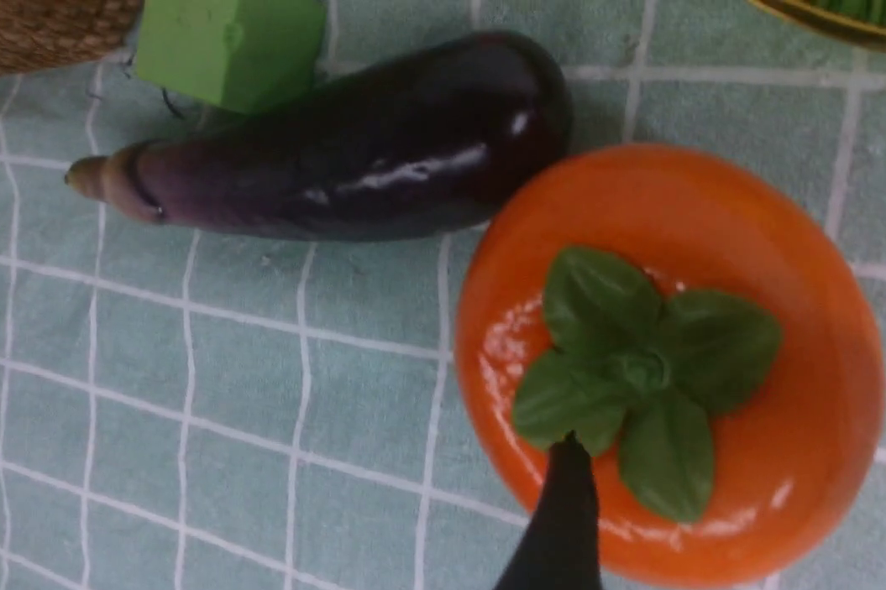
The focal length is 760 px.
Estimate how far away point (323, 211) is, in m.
0.20
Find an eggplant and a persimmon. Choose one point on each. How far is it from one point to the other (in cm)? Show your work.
Eggplant: at (357, 152), depth ~ 18.7 cm
Persimmon: at (668, 360), depth ~ 13.8 cm
Difference in the image plane ~ 8.1 cm
Depth difference = 18.7 - 13.8 = 4.9 cm
Straight-line distance = sqrt(difference in the image plane**2 + depth difference**2) = sqrt(8.1**2 + 4.9**2) = 9.5 cm
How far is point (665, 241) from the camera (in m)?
0.14
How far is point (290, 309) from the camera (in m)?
0.24
